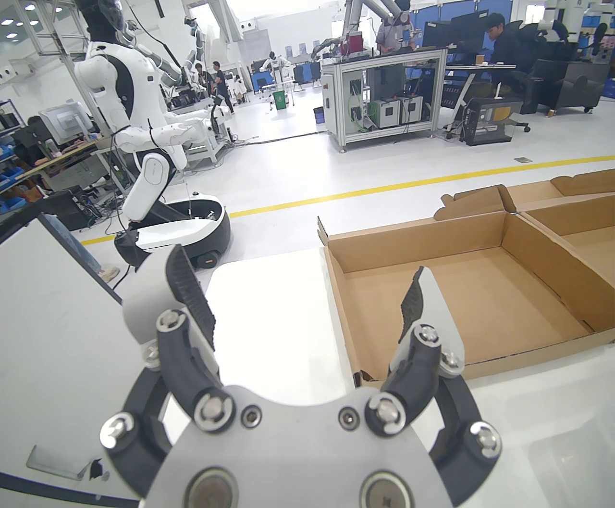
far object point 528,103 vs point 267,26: point 267,26
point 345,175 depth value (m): 2.35
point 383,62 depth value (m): 2.34
